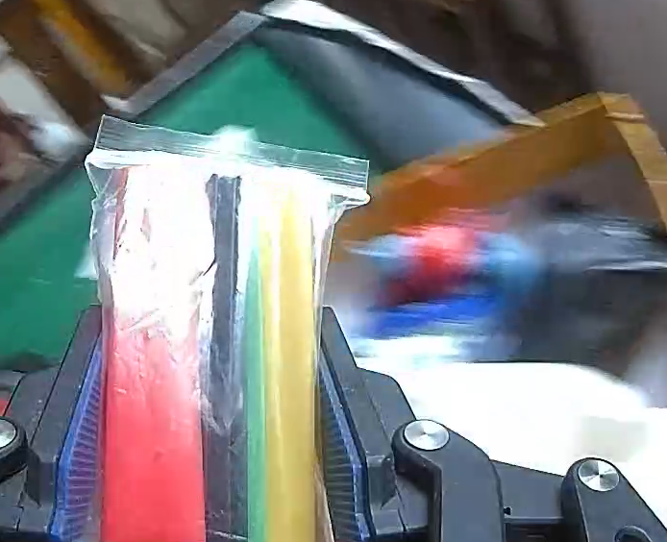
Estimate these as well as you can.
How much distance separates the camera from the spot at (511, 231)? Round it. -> About 0.25 m
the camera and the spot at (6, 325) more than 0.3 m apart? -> Yes
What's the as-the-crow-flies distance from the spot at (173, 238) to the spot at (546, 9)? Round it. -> About 1.39 m
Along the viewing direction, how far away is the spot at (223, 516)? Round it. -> About 0.09 m
